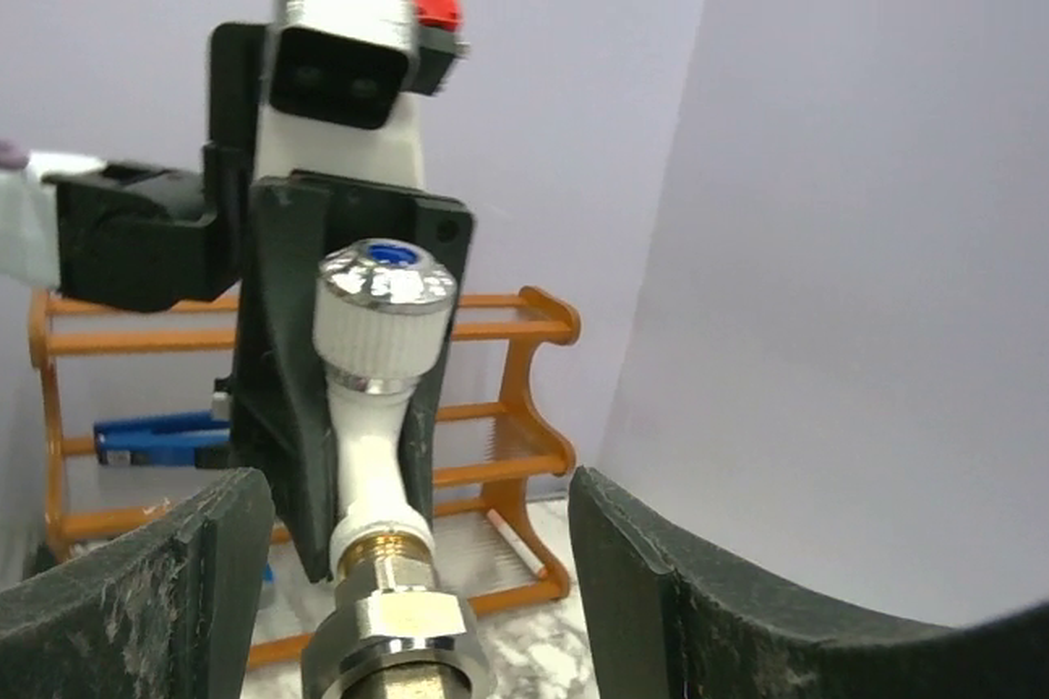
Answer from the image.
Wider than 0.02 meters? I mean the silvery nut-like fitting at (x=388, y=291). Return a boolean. true
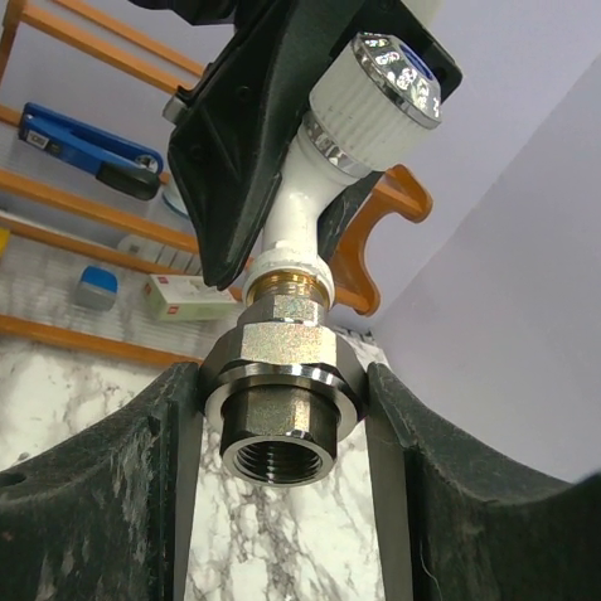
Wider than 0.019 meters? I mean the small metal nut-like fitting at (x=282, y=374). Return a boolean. true
